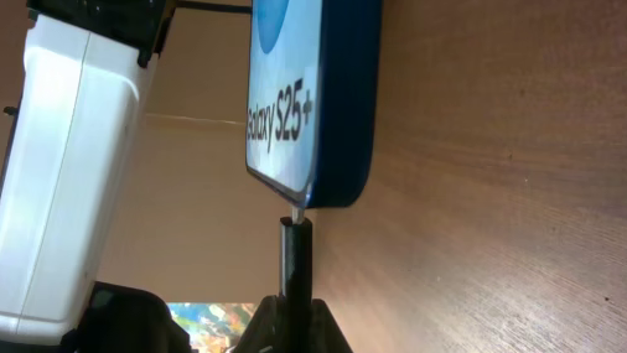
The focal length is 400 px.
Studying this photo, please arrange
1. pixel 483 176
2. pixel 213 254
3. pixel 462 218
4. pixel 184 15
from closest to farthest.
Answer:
1. pixel 483 176
2. pixel 462 218
3. pixel 184 15
4. pixel 213 254

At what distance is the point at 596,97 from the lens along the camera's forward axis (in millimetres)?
290

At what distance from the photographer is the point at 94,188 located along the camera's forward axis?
0.216 m

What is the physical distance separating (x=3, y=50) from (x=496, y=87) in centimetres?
76.5

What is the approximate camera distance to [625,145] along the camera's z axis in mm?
269

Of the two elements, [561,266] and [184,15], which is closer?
[561,266]

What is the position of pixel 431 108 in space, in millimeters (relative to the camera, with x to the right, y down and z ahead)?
(144, -83, 492)

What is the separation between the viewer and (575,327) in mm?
297

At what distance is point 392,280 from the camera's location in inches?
22.11

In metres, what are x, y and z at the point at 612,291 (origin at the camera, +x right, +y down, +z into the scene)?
(0.199, 0.077, 0.273)

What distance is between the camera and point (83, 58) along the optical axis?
0.637 feet

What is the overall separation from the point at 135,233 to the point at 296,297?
2.568 feet

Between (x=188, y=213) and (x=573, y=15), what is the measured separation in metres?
0.696

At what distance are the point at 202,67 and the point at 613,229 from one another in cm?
68.2

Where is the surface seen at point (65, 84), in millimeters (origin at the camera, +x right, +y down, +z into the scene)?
(-125, -46, 197)

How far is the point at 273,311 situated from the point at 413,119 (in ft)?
1.583

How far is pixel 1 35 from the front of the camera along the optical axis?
2.147ft

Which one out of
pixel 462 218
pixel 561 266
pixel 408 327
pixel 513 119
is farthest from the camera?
pixel 408 327

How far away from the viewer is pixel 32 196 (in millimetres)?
208

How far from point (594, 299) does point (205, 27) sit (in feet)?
2.346

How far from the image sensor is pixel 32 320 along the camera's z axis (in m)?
0.224

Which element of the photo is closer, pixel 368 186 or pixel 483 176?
pixel 483 176

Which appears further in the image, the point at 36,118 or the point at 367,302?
the point at 367,302
